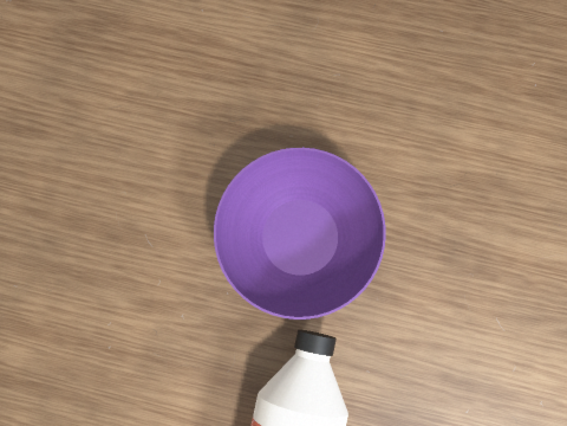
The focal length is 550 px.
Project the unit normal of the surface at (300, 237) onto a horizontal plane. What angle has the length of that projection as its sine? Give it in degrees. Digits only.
0

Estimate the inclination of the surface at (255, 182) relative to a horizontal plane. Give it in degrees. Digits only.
58

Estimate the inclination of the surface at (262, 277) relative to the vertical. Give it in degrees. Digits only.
41

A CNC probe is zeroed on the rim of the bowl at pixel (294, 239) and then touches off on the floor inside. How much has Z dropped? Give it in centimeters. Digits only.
4.8

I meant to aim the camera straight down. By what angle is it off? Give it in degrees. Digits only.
8

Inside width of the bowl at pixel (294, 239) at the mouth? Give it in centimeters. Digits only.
12.5

